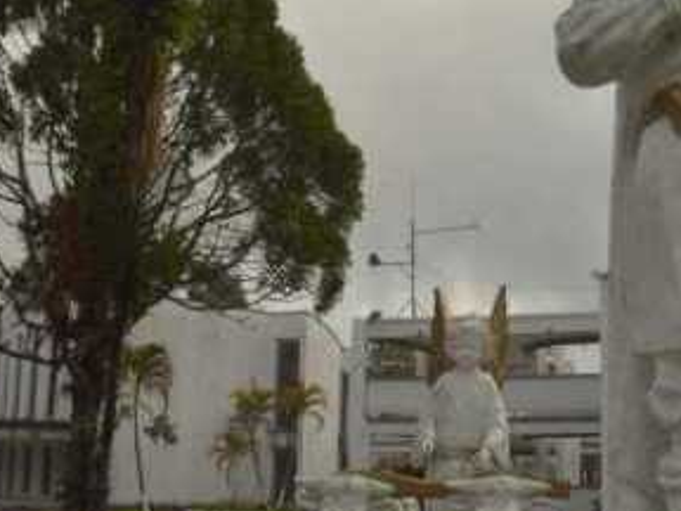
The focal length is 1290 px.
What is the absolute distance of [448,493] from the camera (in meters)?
3.81

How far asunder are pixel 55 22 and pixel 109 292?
4201 millimetres

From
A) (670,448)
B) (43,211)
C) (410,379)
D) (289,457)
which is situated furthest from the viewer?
(289,457)

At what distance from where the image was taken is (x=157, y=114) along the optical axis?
20.5 meters

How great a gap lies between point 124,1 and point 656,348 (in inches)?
625

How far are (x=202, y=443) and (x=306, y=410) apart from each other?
427 cm

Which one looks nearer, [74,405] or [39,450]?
[74,405]

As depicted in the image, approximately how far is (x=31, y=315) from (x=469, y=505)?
1938 centimetres

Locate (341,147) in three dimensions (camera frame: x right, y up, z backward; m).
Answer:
(0.02, 1.75, -20.92)

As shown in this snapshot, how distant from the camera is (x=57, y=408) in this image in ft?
168

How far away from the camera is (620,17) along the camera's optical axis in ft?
13.2

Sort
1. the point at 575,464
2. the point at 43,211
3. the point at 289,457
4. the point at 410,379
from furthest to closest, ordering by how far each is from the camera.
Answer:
the point at 289,457
the point at 575,464
the point at 410,379
the point at 43,211

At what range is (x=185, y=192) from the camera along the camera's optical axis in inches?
813

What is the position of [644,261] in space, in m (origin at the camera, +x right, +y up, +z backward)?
(0.97, -0.02, -4.06)

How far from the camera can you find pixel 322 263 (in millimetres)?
20231

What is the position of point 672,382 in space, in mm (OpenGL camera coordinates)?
(1026, -392, -3918)

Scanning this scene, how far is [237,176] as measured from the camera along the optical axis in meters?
20.6

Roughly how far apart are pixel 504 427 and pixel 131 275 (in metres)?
14.7

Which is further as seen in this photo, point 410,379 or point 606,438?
point 410,379

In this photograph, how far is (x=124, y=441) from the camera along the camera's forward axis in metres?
48.9

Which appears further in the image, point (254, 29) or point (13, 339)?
point (13, 339)

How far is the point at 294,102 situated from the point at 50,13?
3.94 meters

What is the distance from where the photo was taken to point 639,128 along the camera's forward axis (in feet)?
13.9
